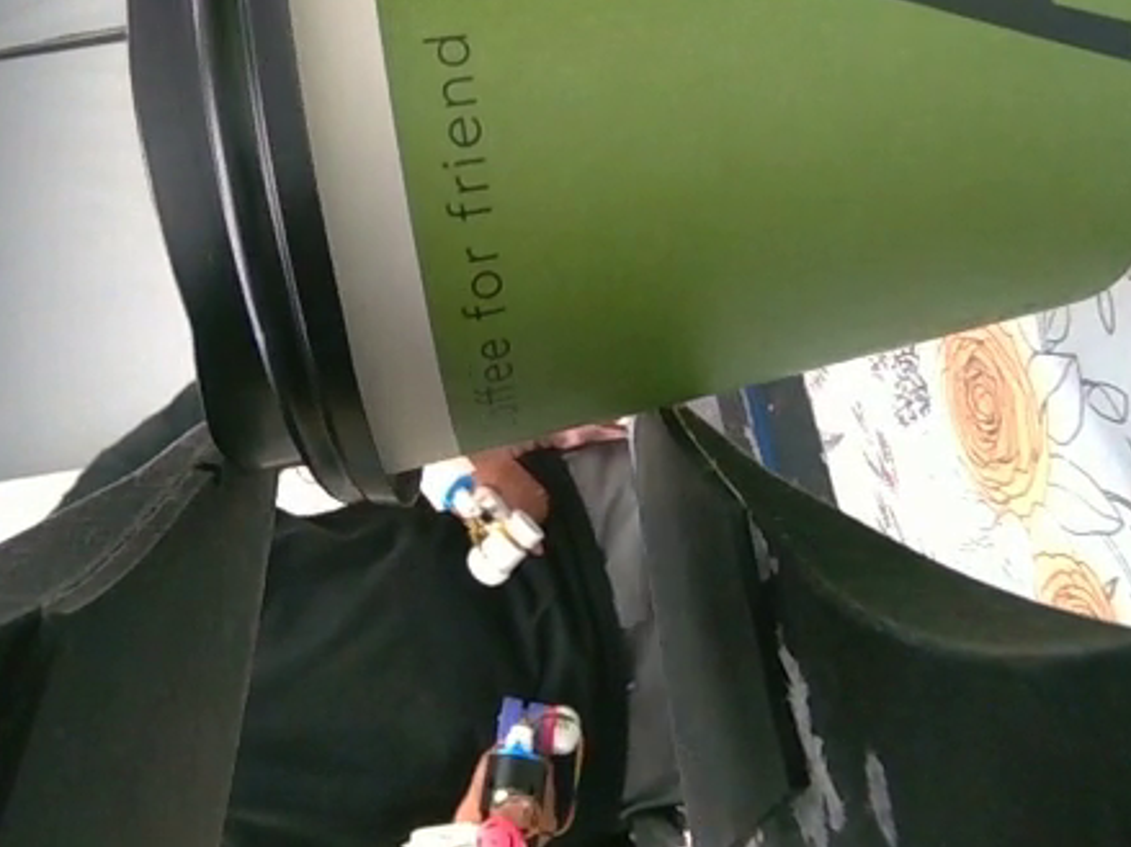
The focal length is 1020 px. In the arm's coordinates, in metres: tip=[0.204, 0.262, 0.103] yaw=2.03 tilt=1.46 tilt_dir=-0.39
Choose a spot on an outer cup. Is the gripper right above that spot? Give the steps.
Outer cup: at (691, 96)
Going straight down, the gripper lands at: (1098, 320)
Offset right in the picture ≈ -0.034 m
Offset up in the picture ≈ 0.053 m
Picture right, in the arm's axes = (cos(yaw), sin(yaw)) = (cos(2.03), sin(2.03)) = (-0.443, 0.896)
Picture up, in the arm's axes = (-sin(yaw), cos(yaw)) = (-0.896, -0.443)
Move = offset right × picture right + offset up × picture up = -0.034 × (-0.443, 0.896) + 0.053 × (-0.896, -0.443) = (-0.032, -0.054) m
Target = tip + move = (0.204, 0.262) + (-0.032, -0.054) = (0.172, 0.208) m
Length of the move = √((-0.032)² + (-0.054)²) = 0.063 m
Lined up (within 0.02 m)? 0.063 ≥ 0.02, so no
